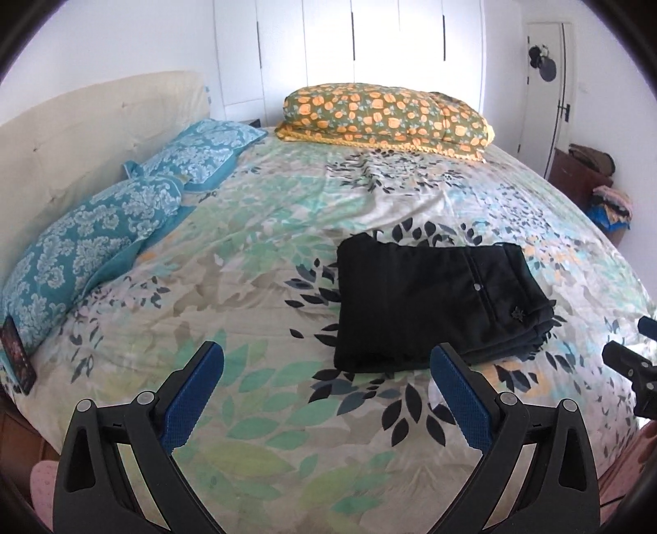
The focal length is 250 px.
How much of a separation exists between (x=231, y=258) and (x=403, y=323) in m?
0.34

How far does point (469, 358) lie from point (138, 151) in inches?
48.59

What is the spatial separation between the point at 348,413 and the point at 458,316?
18.0 cm

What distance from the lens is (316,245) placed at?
498 mm

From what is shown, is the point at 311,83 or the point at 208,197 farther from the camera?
the point at 311,83

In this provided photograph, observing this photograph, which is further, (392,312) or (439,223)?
(439,223)

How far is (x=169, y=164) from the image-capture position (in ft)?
2.46

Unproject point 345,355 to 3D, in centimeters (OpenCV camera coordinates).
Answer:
(2.3, 9.3, 27.3)

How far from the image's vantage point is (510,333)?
0.25m

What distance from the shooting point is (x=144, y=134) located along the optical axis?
766mm

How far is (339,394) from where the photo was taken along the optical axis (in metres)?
0.27

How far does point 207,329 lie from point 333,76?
2194 mm

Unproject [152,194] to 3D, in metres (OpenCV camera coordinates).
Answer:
(-0.497, -0.223, 0.580)

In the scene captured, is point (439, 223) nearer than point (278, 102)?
Yes

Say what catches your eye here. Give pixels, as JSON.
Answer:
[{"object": "cream padded headboard", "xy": [82, 132]}]

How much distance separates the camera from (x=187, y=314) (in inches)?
14.46

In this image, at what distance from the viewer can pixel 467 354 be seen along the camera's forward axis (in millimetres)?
256

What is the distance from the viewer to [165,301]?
391mm
